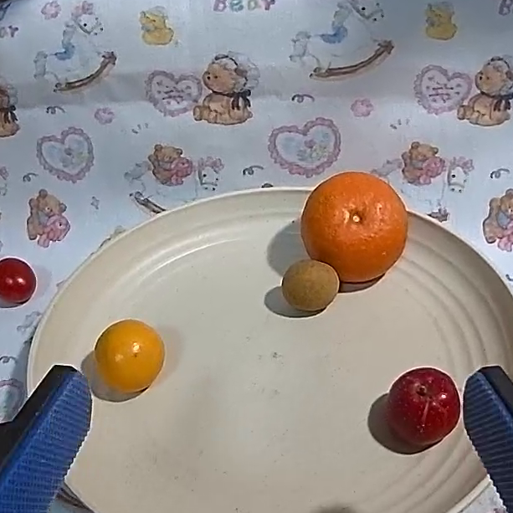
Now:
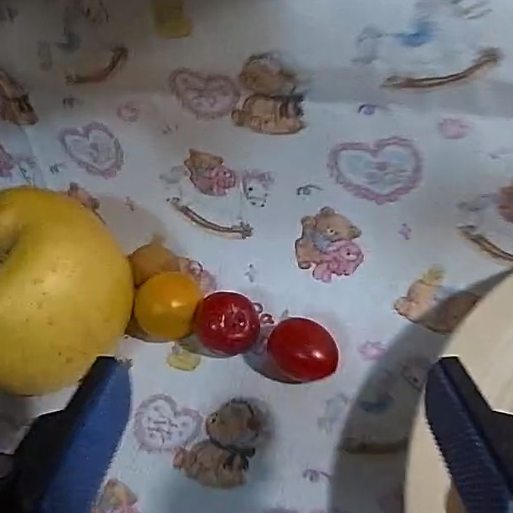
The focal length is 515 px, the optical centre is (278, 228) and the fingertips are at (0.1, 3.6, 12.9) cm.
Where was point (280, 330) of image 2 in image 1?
out of view
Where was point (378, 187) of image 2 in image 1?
[70, 168]
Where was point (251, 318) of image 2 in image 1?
out of view
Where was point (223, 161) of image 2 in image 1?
out of view
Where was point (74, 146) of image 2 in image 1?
out of view
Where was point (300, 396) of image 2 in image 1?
[11, 314]
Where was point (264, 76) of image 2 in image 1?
out of view
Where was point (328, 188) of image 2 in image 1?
[40, 174]
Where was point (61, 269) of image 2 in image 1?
out of view
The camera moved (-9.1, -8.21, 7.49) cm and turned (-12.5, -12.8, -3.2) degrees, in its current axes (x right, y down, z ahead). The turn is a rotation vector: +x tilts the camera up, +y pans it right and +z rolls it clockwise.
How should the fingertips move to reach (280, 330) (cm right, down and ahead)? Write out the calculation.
In image 1: out of view, so can't triangulate
Depth ≈ 19.3 cm
Right of the camera = (x − centre x) × depth / focal length = (280 − 278) × 19.3 / 515 = 0.1 cm
Down from the camera = (y − centre y) × depth / focal length = (330 − 228) × 19.3 / 515 = 3.8 cm
Offset = (right, down, depth) − fingertips = (0.1, 3.8, 19.3) − (0.1, 3.6, 12.9) = (0.0, 0.2, 6.4) cm
Between the fingers? no
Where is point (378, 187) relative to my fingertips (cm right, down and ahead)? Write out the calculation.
In image 1: (70, 168)
Lens distortion: too large to triangulate
Depth ≈ 20.0 cm
Right of the camera ≈ 4.0 cm
Down from the camera ≈ -1.7 cm
Offset = (right, down, depth) − fingertips = (4.0, -1.7, 20.0) − (0.1, 3.6, 12.9) = (3.9, -5.3, 7.1) cm
Between the fingers? no
